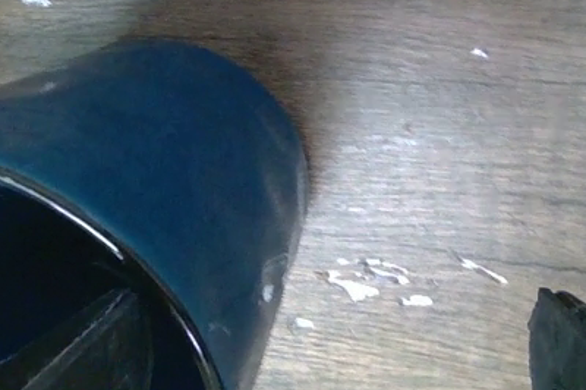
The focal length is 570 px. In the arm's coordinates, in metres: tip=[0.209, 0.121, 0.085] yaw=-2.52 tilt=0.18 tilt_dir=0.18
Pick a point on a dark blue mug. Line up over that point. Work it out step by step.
Dark blue mug: pixel (139, 163)
Spot straight below the gripper: (383, 148)
Offset right in the picture ≈ -0.036 m
Offset up in the picture ≈ 0.023 m (measured parallel to the ground, though from here the point appears below the landing spot)
Picture right, in the arm's axes = (cos(yaw), sin(yaw)) = (cos(-2.52), sin(-2.52)) = (-0.813, -0.582)
Picture up, in the arm's axes = (-sin(yaw), cos(yaw)) = (0.582, -0.813)
Move = offset right * picture right + offset up * picture up = -0.036 * (-0.813, -0.582) + 0.023 * (0.582, -0.813) = (0.043, 0.002) m
Goal = tip + move = (0.209, 0.121) + (0.043, 0.002) = (0.252, 0.123) m
Distance to move = sqrt(0.043^2 + 0.002^2) = 0.043 m
Lined up before moving (within 0.02 m)? 0.043 >= 0.02, so no
